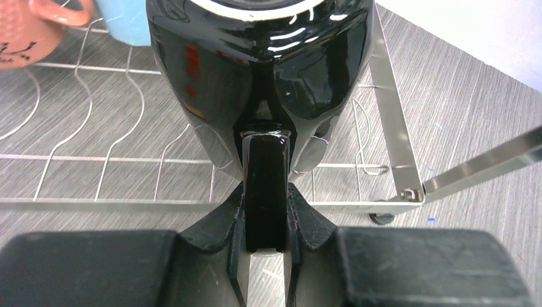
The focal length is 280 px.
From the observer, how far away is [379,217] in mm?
259

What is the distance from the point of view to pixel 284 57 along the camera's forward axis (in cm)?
6.8

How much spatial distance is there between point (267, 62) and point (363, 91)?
28.3 cm

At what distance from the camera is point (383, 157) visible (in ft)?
0.956

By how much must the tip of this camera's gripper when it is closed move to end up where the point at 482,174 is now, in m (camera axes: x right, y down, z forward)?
(0.124, -0.007, 0.007)

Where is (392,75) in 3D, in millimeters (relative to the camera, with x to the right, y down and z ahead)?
(106, -70, 240)

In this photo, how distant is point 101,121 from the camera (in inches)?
10.21

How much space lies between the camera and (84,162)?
0.242 metres

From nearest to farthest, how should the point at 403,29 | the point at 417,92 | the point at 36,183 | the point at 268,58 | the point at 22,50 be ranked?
the point at 268,58 < the point at 22,50 < the point at 36,183 < the point at 417,92 < the point at 403,29

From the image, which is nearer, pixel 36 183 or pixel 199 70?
pixel 199 70

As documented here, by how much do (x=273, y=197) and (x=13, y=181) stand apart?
0.826 feet

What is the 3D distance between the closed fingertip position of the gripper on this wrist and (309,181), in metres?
0.125

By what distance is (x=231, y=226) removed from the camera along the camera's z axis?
0.281 ft

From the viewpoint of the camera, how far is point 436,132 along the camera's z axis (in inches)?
12.44

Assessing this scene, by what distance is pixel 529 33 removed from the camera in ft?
1.162

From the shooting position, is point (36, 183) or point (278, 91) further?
point (36, 183)

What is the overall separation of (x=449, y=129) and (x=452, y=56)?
12.2 centimetres

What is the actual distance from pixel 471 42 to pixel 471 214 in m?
0.265

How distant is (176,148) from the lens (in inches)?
10.26

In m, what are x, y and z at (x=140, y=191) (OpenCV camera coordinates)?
(-0.114, 0.031, 0.239)

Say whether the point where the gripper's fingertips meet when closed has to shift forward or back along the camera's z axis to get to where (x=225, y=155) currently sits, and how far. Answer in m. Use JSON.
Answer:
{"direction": "back", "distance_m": 0.043}

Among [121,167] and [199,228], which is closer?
[199,228]

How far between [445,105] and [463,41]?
13.9 centimetres

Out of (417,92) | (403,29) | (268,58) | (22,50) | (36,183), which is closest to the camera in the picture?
(268,58)

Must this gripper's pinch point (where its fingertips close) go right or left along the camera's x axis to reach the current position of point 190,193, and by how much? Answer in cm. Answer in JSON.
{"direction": "left", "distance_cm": 6.9}

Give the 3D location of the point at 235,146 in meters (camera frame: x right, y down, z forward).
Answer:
(-0.012, -0.003, 0.095)

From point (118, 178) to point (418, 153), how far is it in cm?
30.2
